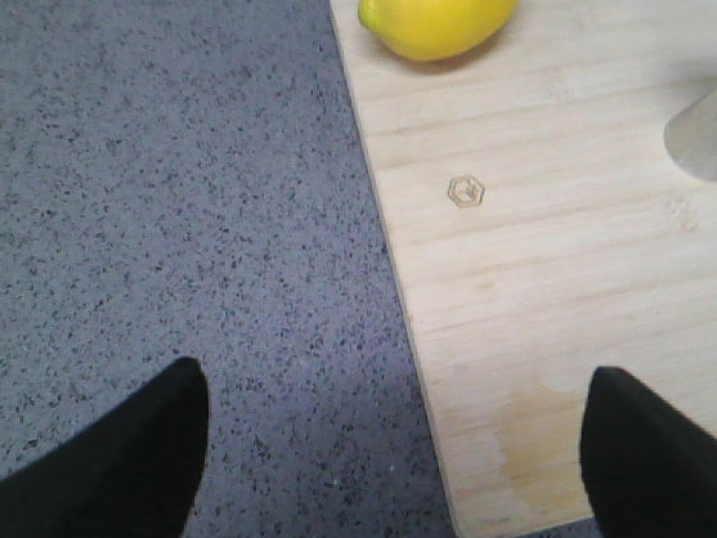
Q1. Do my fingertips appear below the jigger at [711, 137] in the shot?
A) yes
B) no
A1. A

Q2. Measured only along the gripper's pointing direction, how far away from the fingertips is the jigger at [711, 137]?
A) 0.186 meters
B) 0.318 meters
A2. A

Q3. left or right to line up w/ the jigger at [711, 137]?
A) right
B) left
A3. A

